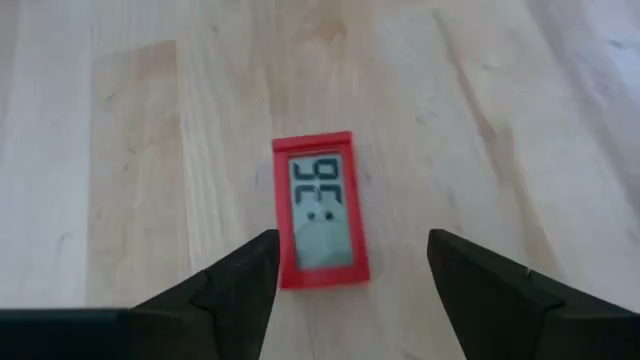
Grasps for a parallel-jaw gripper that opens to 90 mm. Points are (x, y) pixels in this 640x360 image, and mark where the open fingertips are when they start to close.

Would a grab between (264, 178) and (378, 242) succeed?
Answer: No

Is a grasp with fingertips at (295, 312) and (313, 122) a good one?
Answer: Yes

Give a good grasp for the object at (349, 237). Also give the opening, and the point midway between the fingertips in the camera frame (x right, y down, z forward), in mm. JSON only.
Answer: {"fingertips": [[254, 217], [385, 201]], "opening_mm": 58, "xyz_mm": [-1, 11, 141]}

